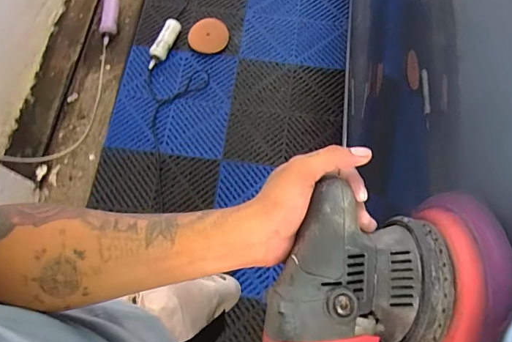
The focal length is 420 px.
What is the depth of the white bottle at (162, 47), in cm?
149.3
